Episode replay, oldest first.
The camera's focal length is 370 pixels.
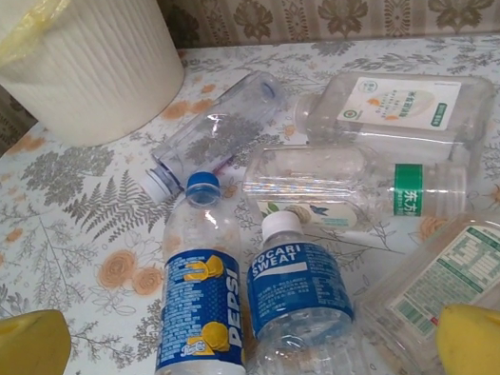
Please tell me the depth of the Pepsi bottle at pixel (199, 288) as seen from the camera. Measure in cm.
around 24.4 cm
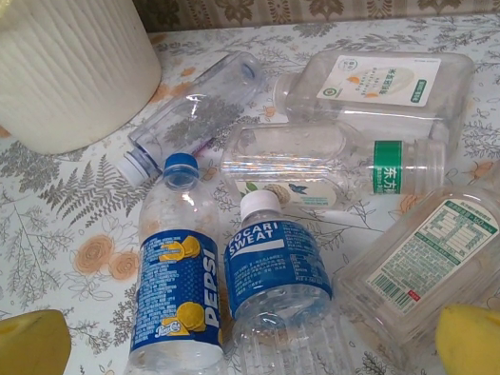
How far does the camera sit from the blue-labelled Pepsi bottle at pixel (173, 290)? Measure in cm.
around 22.8 cm
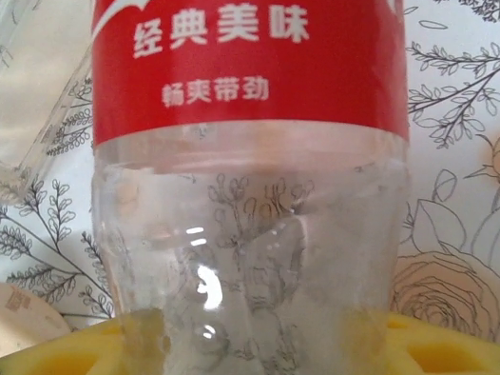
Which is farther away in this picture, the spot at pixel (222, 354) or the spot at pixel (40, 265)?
the spot at pixel (40, 265)
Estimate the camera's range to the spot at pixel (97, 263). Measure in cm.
around 12.5 cm
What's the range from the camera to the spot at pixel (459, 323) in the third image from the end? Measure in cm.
around 8.5 cm
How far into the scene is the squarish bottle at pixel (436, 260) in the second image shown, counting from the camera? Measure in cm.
around 19.4 cm
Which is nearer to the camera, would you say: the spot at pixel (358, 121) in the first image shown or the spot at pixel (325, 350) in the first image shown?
the spot at pixel (325, 350) in the first image shown
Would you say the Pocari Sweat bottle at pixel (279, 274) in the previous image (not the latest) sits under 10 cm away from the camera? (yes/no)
no
